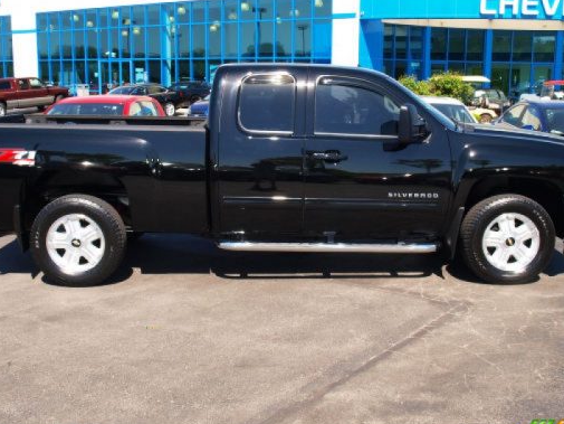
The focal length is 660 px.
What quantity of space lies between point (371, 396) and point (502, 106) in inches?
1089

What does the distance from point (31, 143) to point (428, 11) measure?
88.9ft

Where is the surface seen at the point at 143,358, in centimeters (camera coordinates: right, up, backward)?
(-94, -100, -448)

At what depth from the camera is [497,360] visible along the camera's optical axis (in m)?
4.46

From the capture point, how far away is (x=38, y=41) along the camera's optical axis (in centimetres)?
4316

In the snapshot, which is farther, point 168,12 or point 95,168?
point 168,12

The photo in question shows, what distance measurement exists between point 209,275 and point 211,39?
1254 inches

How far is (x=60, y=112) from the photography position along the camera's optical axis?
11.5 meters

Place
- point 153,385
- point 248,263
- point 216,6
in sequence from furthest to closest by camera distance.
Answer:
point 216,6
point 248,263
point 153,385

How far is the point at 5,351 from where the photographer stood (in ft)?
15.0

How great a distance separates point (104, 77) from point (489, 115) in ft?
80.7

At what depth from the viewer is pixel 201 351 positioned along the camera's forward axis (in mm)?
4593

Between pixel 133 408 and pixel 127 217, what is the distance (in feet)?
8.64

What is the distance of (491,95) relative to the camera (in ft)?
98.9

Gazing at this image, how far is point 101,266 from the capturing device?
233 inches

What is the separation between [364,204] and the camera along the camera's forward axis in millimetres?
5853

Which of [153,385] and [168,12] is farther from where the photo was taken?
[168,12]

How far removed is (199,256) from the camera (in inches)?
280

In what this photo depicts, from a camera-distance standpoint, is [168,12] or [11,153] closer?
[11,153]

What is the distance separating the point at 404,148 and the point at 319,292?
1.49 metres

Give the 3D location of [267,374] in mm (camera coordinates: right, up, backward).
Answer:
(-94, -1045, -4244)

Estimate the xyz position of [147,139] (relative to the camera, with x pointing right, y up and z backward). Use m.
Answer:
(-1.19, 0.64, -5.81)

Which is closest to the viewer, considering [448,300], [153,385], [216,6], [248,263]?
[153,385]
